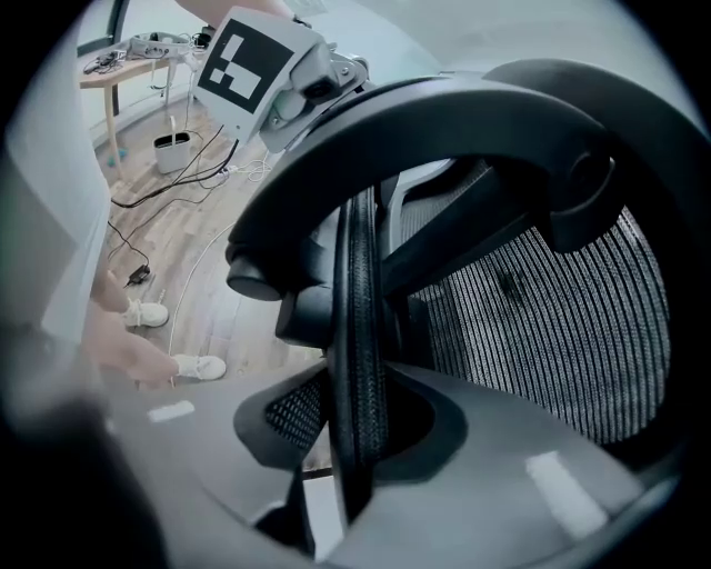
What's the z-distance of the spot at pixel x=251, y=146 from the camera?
128.9 cm.
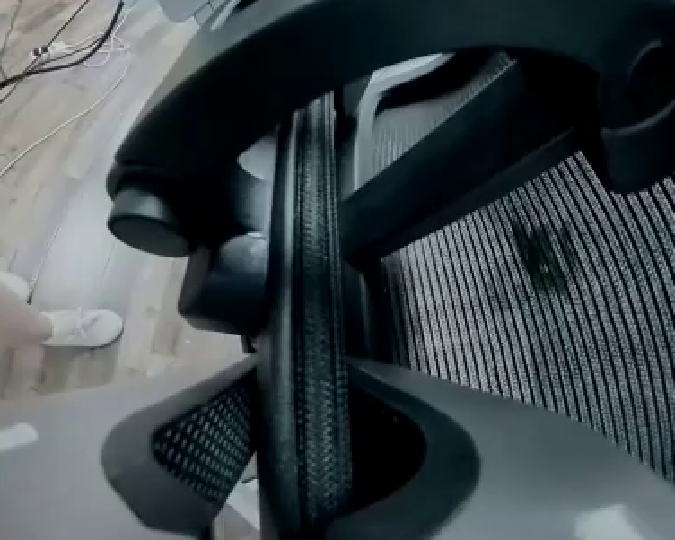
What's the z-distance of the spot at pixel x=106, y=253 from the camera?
76.3 cm.
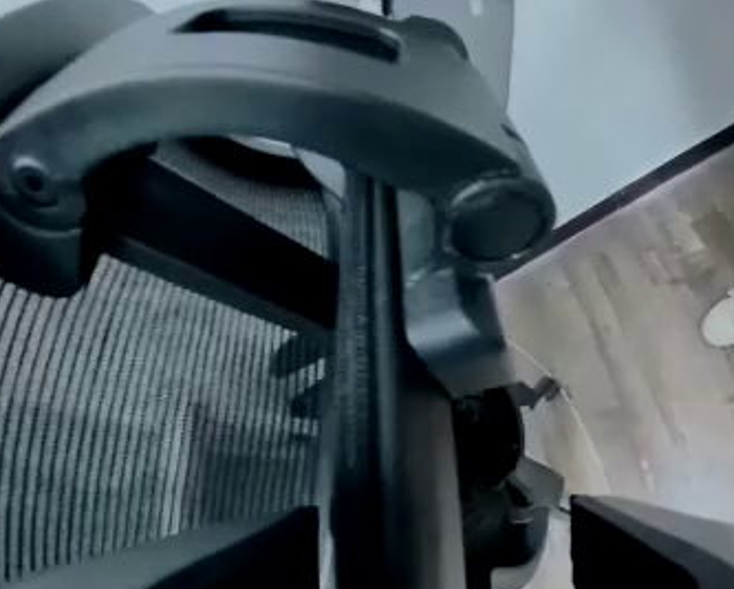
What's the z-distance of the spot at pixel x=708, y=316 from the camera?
61.4 cm.
